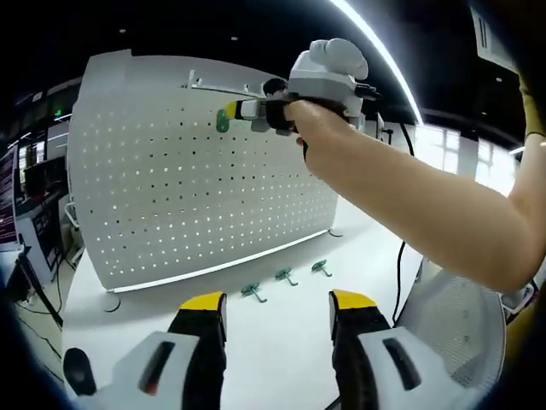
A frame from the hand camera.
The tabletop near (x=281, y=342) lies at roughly 9 inches from the camera.
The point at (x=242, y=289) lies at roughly 13 inches from the camera.
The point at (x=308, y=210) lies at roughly 21 inches from the camera.
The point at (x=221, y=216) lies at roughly 14 inches from the camera.
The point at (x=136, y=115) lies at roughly 8 inches from the camera.
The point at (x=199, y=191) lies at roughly 12 inches from the camera.
